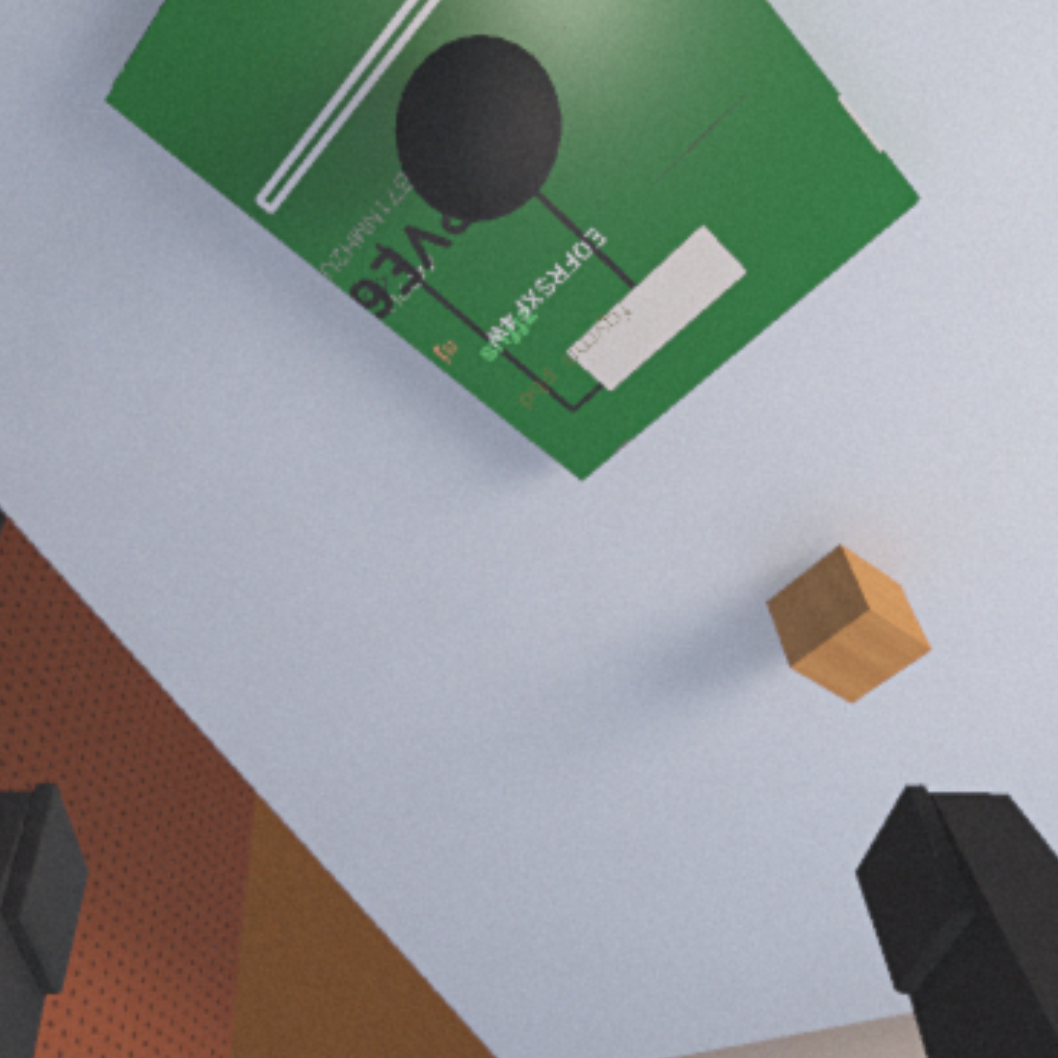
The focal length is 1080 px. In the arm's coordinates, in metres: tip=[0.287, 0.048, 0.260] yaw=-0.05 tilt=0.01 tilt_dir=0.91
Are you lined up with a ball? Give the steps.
Ball: at (478, 128)
Spot straight below the gripper: (428, 161)
Offset right in the image ≈ 0.011 m
Offset up in the image ≈ 0.009 m
Image right, in the arm's axes = (cos(yaw), sin(yaw)) = (cos(-0.05), sin(-0.05)) = (0.999, -0.050)
Image up, in the arm's axes = (-sin(yaw), cos(yaw)) = (0.050, 0.999)
Move = offset right · image right + offset up · image up = 0.011 · (0.999, -0.050) + 0.009 · (0.050, 0.999) = (0.011, 0.008) m
Target = tip + move = (0.287, 0.048) + (0.011, 0.008) = (0.298, 0.056) m
Distance to move = √(0.011² + 0.008²) = 0.014 m
Lined up (within 0.02 m)? 0.014 < 0.02, so yes
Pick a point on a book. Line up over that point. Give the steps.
Book: at (625, 224)
Spot straight below the gripper: (428, 161)
Offset right in the image ≈ 0.056 m
Offset up in the image ≈ -0.029 m
Image right, in the arm's axes = (cos(yaw), sin(yaw)) = (cos(-0.05), sin(-0.05)) = (0.999, -0.050)
Image up, in the arm's axes = (-sin(yaw), cos(yaw)) = (0.050, 0.999)
Move = offset right · image right + offset up · image up = 0.056 · (0.999, -0.050) + (-0.029) · (0.050, 0.999) = (0.054, -0.032) m
Target = tip + move = (0.287, 0.048) + (0.054, -0.032) = (0.341, 0.016) m
Distance to move = √(0.054² + (-0.032)²) = 0.063 m
Lined up already (within 0.02 m)? 0.063 ≥ 0.02, so no
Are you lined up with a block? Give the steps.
Block: at (848, 625)
Spot straight below the gripper: (428, 161)
Offset right in the image ≈ 0.151 m
Offset up in the image ≈ -0.159 m
Image right, in the arm's axes = (cos(yaw), sin(yaw)) = (cos(-0.05), sin(-0.05)) = (0.999, -0.050)
Image up, in the arm's axes = (-sin(yaw), cos(yaw)) = (0.050, 0.999)
Move = offset right · image right + offset up · image up = 0.151 · (0.999, -0.050) + (-0.159) · (0.050, 0.999) = (0.143, -0.166) m
Target = tip + move = (0.287, 0.048) + (0.143, -0.166) = (0.430, -0.118) m
Distance to move = √(0.143² + (-0.166)²) = 0.219 m
Lined up (within 0.02 m)? 0.219 ≥ 0.02, so no
